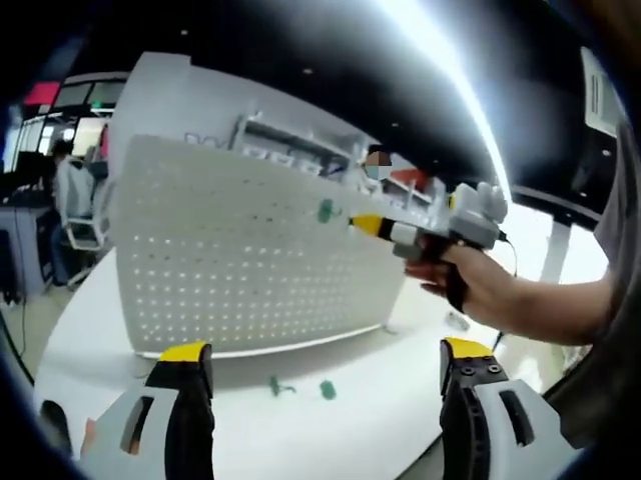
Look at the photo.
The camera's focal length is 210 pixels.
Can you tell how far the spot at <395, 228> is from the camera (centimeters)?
About 23.2 centimeters.
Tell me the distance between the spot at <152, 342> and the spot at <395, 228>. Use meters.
~0.430 meters
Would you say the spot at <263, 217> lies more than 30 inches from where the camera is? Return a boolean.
false
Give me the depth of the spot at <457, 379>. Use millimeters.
It's roughly 62 millimeters from the lens.
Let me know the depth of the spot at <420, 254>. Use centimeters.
22.4 centimeters from the camera.
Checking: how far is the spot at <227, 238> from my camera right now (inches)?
It's about 11.8 inches away.
